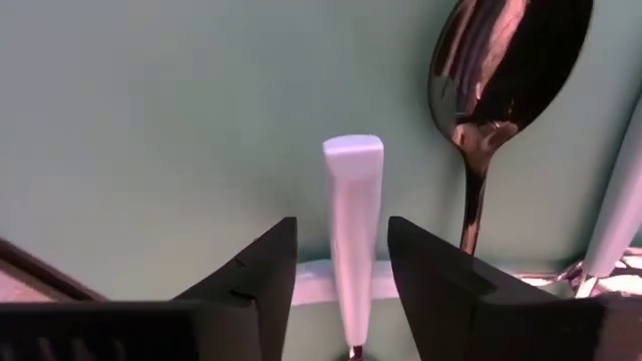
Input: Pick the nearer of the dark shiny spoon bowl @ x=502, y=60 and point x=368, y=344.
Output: It's the dark shiny spoon bowl @ x=502, y=60.
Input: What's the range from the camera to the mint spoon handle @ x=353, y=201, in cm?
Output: Maybe 9.3 cm.
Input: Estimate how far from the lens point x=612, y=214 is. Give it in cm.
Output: Estimated at 11.3 cm.
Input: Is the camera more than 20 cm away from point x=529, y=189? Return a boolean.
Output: False
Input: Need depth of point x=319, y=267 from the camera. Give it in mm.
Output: I'd say 118 mm.
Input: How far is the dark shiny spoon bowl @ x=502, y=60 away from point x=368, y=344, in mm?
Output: Around 125 mm.
